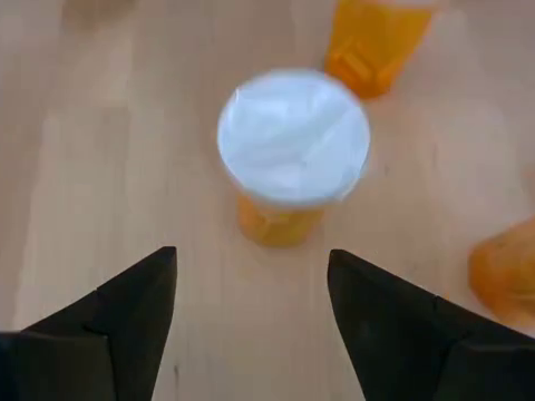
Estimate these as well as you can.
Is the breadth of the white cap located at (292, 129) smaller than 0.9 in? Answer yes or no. no
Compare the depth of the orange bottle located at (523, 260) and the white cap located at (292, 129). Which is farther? the orange bottle
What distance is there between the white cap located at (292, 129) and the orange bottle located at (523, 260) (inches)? 4.0 in
